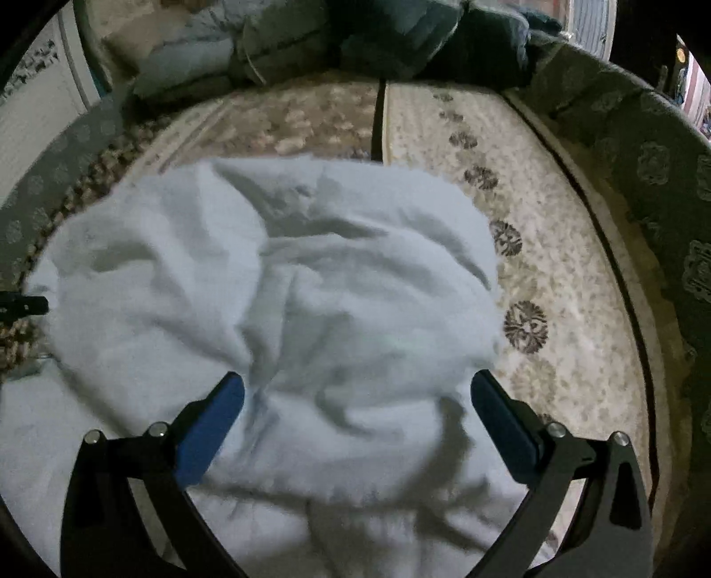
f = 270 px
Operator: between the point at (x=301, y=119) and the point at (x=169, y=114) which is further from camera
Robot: Looks like the point at (x=169, y=114).
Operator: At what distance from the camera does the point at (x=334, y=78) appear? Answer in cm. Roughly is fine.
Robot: 53 cm or so.
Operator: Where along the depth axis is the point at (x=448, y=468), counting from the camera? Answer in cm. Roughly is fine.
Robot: Depth: 11 cm.
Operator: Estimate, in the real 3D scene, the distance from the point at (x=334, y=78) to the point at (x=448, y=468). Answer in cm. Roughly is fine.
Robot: Approximately 76 cm.
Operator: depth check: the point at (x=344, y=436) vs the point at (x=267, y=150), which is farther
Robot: The point at (x=267, y=150) is further.
